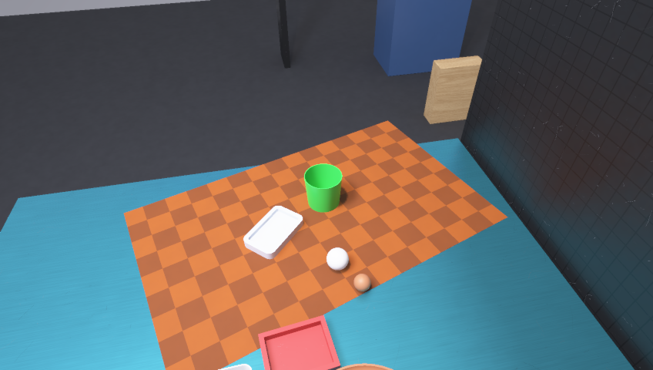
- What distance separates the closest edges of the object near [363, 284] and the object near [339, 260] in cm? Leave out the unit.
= 2.8
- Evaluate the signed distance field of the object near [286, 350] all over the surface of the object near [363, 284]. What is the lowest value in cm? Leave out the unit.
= 7.7
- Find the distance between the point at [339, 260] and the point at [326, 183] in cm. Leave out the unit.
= 21.7
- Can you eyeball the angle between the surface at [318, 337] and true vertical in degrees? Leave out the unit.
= 90
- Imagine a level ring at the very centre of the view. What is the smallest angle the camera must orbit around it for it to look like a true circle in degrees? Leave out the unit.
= 47
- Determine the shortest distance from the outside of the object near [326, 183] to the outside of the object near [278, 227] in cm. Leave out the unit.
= 3.8
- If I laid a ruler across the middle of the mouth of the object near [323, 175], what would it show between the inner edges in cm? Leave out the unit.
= 7.5
